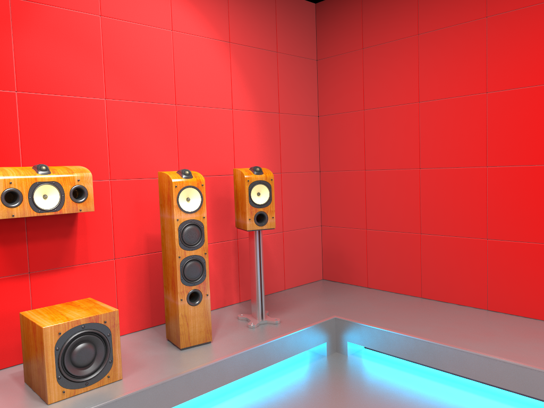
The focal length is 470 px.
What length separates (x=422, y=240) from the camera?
361cm

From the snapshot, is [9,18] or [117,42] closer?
[9,18]

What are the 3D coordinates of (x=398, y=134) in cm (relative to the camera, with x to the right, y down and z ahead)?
(99, -54, 370)

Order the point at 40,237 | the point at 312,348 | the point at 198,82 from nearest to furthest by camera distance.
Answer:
1. the point at 40,237
2. the point at 312,348
3. the point at 198,82

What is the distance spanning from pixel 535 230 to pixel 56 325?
2.85 m

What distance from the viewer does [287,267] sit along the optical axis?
4.05m

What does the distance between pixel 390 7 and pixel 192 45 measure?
1.58 meters

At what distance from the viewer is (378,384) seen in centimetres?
277

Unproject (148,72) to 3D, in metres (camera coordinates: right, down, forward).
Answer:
(-0.81, -0.87, 3.10)

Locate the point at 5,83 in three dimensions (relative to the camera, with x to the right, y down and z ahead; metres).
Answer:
(-1.43, -0.65, 2.53)

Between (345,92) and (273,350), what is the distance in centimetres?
227

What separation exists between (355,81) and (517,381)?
2536mm

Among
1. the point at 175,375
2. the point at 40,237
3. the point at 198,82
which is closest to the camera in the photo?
the point at 175,375

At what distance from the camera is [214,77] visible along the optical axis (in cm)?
347

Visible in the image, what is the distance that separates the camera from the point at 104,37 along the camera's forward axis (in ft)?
9.48

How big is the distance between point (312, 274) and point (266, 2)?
7.71 ft

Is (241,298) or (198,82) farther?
(241,298)

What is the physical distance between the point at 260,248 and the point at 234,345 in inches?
25.9

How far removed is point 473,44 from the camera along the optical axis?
10.6 feet

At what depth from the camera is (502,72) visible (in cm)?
310

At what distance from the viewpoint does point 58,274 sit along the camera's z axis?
2.74 metres

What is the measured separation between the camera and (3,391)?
2290 millimetres
